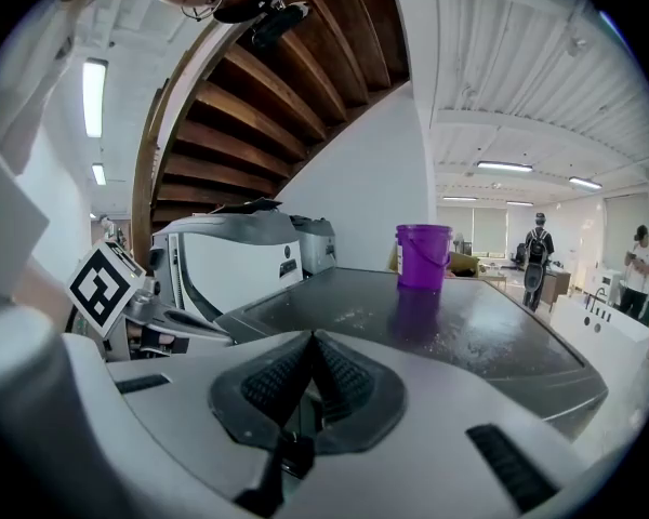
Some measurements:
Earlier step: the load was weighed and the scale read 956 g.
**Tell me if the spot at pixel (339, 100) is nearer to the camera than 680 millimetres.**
No.

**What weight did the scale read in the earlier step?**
956 g

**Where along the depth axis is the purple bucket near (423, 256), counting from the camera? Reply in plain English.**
By my estimate, the purple bucket near (423, 256) is 401 millimetres from the camera.

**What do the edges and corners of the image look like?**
The corners are dark and the view is bent, as with a fisheye lens.

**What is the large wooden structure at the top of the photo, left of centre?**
It is a curved wooden staircase seen from below.

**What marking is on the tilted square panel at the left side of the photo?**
It has a black-and-white blocky square marker pattern.

